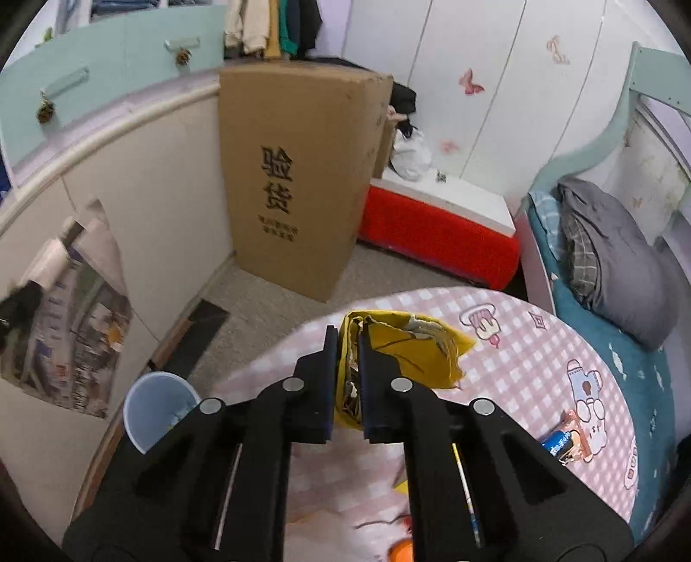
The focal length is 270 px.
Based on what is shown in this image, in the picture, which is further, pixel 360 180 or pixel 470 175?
pixel 470 175

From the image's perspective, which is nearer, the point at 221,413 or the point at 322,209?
the point at 221,413

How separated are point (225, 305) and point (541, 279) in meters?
1.262

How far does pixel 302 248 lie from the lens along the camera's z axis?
0.907 meters

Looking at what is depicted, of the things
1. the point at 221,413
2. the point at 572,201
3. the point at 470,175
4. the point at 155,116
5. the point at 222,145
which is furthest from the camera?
the point at 470,175

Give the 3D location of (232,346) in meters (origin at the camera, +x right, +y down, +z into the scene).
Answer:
(-0.417, 0.289, 0.878)

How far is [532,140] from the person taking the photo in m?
0.946

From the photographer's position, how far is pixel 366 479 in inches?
5.46

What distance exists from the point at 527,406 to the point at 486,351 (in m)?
0.074

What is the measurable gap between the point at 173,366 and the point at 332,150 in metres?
0.895

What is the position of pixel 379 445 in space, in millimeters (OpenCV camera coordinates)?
(23, 127, 157)

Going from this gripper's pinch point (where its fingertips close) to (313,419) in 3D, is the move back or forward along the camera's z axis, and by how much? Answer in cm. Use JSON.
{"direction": "back", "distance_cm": 6.2}

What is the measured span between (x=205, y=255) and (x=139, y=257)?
32.2 cm

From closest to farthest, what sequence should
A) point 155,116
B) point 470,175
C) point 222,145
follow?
point 155,116, point 222,145, point 470,175

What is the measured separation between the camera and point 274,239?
92.1 cm

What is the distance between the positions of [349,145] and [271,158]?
0.235 meters

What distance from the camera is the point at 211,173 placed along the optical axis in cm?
75.8

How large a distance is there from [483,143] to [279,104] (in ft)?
3.211

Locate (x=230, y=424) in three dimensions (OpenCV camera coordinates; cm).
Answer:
(-3.5, 4.7, 6.4)

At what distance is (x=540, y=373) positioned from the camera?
20.9 cm

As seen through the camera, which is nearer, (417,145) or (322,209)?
(322,209)

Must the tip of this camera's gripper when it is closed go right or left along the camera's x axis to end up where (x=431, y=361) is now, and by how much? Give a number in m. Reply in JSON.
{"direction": "right", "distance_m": 0.043}

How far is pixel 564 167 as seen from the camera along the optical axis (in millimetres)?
923

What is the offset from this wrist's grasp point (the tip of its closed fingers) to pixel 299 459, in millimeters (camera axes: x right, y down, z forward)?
(-33, 93, 14)

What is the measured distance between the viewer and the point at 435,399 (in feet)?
0.228

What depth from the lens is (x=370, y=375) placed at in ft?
0.282

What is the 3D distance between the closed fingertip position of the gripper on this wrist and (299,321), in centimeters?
90.5
